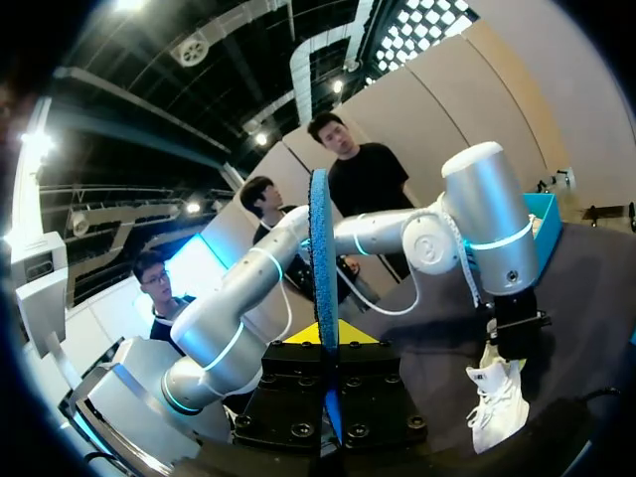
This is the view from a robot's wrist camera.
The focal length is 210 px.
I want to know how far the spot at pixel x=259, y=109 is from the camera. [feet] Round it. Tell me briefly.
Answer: That's 15 ft.
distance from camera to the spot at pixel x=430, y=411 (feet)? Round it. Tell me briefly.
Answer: It's about 1 ft away.
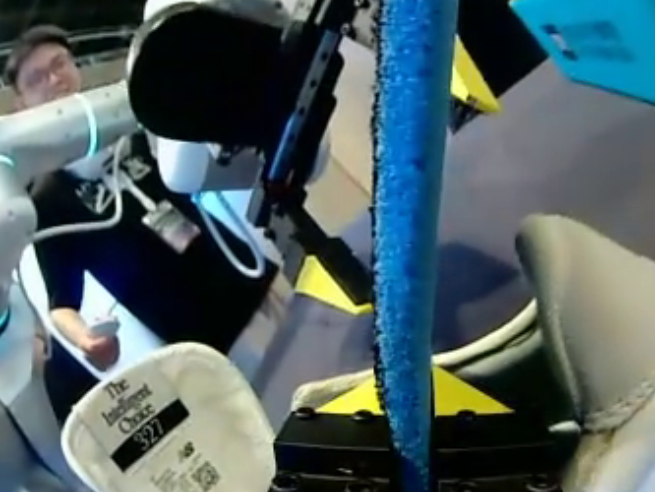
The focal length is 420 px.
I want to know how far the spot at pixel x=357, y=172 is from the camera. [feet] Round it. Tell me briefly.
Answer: That's 6 ft.
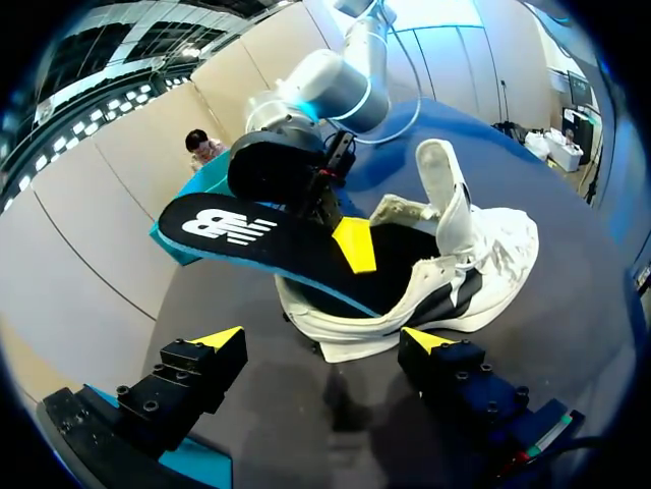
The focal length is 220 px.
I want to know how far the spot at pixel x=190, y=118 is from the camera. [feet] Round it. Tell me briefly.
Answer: That's 6 ft.
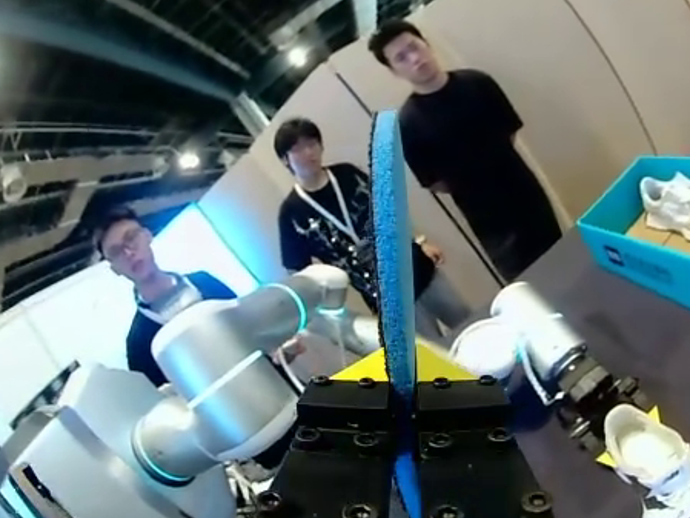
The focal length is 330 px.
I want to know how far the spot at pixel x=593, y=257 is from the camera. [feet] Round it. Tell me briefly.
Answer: That's 2 ft.
